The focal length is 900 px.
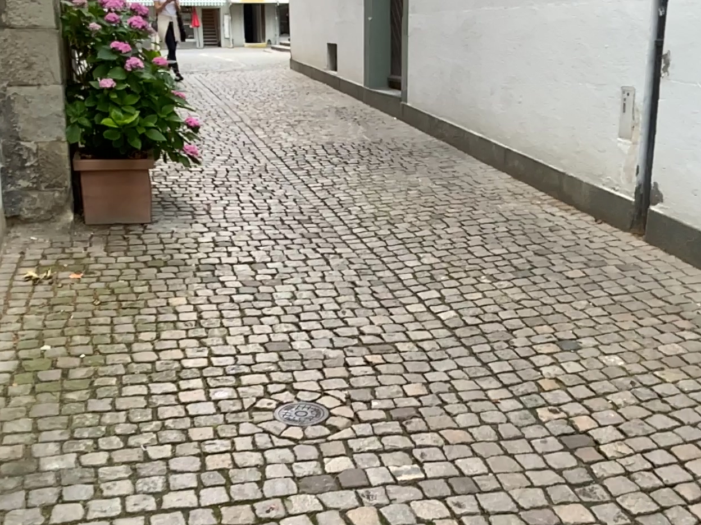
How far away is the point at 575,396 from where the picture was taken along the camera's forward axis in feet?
10.6

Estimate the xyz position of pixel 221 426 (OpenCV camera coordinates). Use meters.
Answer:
(-0.43, 0.55, 2.98)

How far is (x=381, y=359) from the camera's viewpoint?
3.55m

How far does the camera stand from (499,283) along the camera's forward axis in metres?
4.39

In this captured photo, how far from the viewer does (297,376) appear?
11.1 ft

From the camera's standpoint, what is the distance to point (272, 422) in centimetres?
302

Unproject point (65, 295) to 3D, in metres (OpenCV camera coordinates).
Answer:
(-1.31, 0.16, 4.14)

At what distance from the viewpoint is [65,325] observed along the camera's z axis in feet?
12.4

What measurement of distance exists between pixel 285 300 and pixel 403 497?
67.4 inches

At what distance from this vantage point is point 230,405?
313 centimetres

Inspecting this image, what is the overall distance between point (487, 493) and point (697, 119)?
2630 mm

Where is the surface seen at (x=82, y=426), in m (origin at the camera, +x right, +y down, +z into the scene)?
(-0.88, 0.54, 2.94)

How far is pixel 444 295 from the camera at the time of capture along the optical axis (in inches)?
167

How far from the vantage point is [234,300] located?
163 inches
